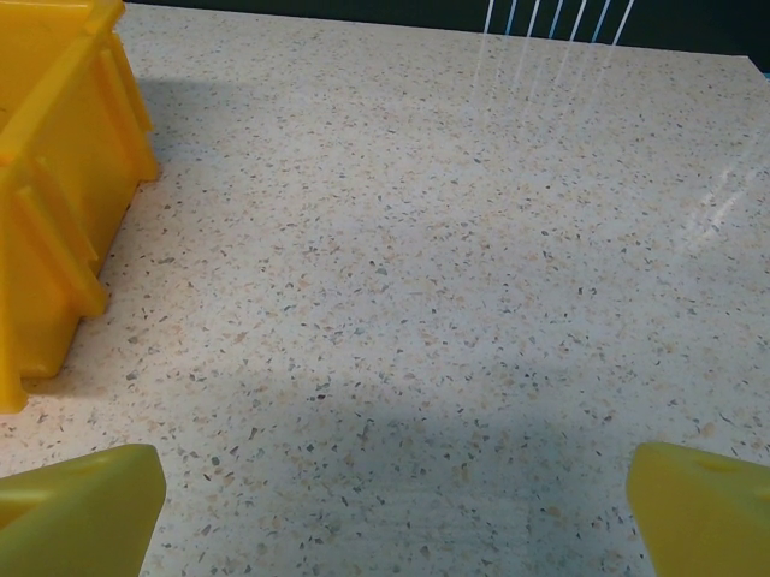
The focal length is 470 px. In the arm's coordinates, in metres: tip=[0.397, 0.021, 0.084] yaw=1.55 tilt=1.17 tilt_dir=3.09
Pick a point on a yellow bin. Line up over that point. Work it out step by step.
Yellow bin: at (76, 153)
Spot straight below the gripper: (376, 552)
Gap right in the image ≈ -0.123 m
Gap up in the image ≈ 0.127 m
Image right, in the arm's axes = (cos(yaw), sin(yaw)) = (cos(1.55), sin(1.55)) = (0.021, 1.000)
Image up, in the arm's axes = (-sin(yaw), cos(yaw)) = (-1.000, 0.021)
Move = gap right × image right + gap up × image up = -0.123 × (0.021, 1.000) + 0.127 × (-1.000, 0.021) = (-0.130, -0.120) m
New position = tip + move = (0.397, 0.021) + (-0.130, -0.120) = (0.267, -0.099) m
Length of the move = √((-0.130)² + (-0.120)²) = 0.177 m
Lined up before moving (within 0.02 m)? 0.177 ≥ 0.02, so no
